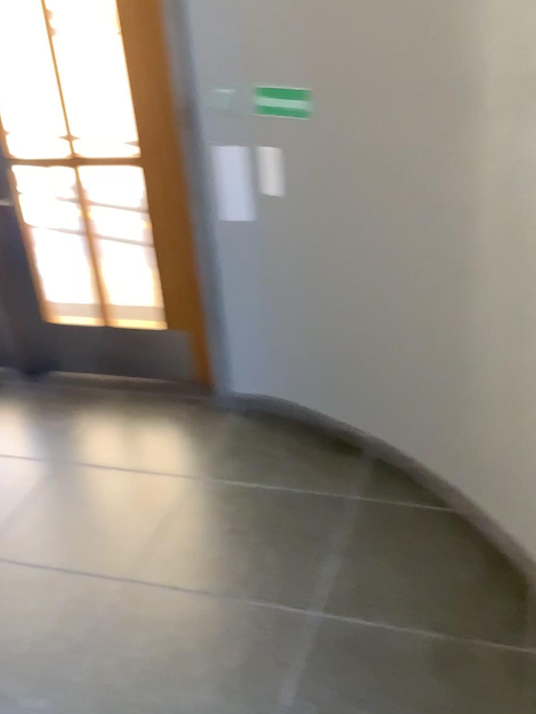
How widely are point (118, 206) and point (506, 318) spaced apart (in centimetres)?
213

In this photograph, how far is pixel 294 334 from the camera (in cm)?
398

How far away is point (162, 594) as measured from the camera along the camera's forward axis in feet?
10.3

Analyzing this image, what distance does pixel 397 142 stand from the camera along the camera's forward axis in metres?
3.09

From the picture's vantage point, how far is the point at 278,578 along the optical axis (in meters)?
3.19

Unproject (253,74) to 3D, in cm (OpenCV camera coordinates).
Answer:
(-6, -114, 348)

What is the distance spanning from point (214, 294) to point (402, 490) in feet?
4.19

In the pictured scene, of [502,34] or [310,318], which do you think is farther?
[310,318]

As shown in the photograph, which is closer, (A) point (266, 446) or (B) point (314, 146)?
(B) point (314, 146)

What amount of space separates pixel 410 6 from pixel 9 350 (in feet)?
9.77

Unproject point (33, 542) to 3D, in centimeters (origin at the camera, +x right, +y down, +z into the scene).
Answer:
(-96, 76, 347)

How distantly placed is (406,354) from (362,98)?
39.3 inches

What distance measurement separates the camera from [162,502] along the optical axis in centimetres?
366

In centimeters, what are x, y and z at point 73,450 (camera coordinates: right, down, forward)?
(-93, 45, 407)

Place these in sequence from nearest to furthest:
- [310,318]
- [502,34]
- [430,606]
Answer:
[502,34] → [430,606] → [310,318]

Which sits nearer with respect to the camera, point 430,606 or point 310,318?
point 430,606

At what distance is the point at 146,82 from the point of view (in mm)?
3846

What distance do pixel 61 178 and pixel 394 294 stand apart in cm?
185

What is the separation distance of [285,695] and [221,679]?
0.73 ft

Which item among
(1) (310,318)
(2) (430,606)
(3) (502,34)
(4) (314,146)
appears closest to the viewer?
(3) (502,34)

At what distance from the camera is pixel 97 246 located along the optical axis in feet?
14.3

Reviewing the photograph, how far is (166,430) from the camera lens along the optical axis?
13.7 ft

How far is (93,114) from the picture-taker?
13.2 ft
